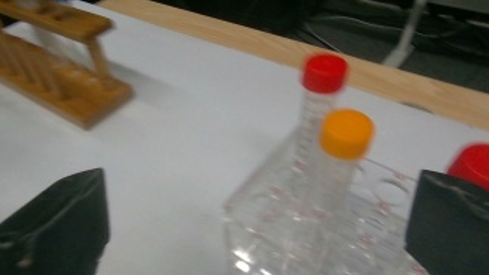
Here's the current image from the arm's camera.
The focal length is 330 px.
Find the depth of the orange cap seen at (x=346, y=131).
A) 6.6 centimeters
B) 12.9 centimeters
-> B) 12.9 centimeters
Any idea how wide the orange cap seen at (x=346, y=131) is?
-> 1.9 centimeters.
